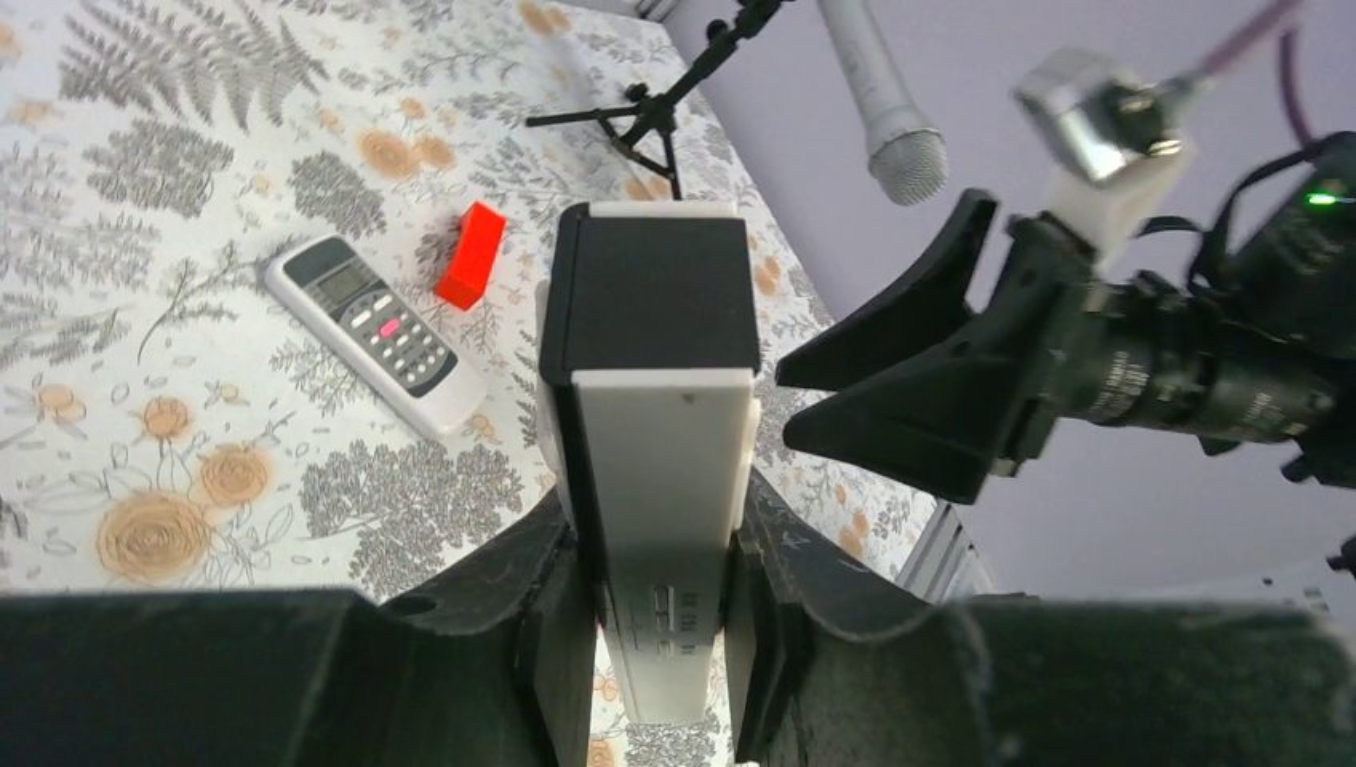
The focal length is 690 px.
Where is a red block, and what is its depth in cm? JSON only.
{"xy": [464, 283], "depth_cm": 44.5}
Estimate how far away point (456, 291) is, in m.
0.450
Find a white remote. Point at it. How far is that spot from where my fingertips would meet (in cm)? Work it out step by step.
Where the fingertips would meet: at (671, 477), depth: about 14.9 cm
White remote: at (322, 280), depth: about 38.2 cm
Forward = object depth - fingertip depth = 38.2 - 14.9 = 23.3 cm
Right of the fingertips: about -19.8 cm
Down from the fingertips: about -8.0 cm
Distance = sqrt(forward^2 + right^2 + down^2) = sqrt(23.3^2 + (-19.8)^2 + (-8.0)^2) = 31.6 cm
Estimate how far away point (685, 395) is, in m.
0.073
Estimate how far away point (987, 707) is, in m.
0.032
